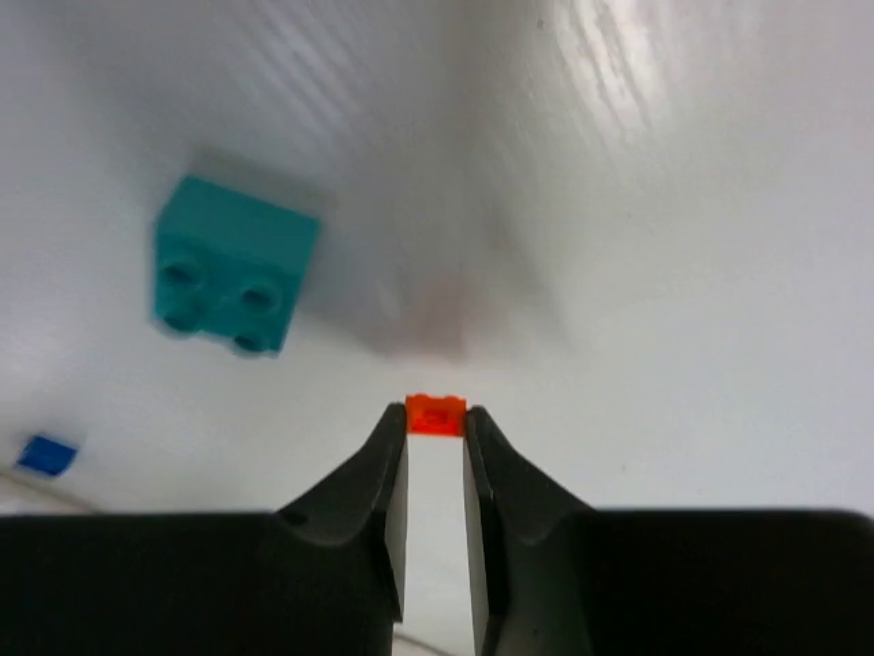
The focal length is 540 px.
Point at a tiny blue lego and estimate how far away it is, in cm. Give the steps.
Location: (47, 457)
Edge pixels: (39, 473), (55, 439)
Apparent size = sqrt((55 - 39)^2 + (473 - 439)^2) = 38 px
Real size ≈ 1.5 cm
Distance from the camera = focal length * real size / apparent size = 540 * 1.5 / 38 = 21.3 cm
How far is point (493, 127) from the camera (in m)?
0.11
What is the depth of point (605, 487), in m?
0.22
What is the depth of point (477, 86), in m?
0.10
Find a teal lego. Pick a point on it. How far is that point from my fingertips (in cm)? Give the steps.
Where the fingertips would meet: pixel (436, 413), depth ≈ 14.9 cm
Teal lego: pixel (232, 252), depth ≈ 11.1 cm
Ahead = object depth - fingertip depth = 11.1 - 14.9 = -3.8 cm
Right of the fingertips ≈ -4.2 cm
Down from the fingertips ≈ -3.9 cm
Straight-line distance = sqrt(ahead^2 + right^2 + down^2) = sqrt((-3.8)^2 + (-4.2)^2 + (-3.9)^2) = 6.9 cm
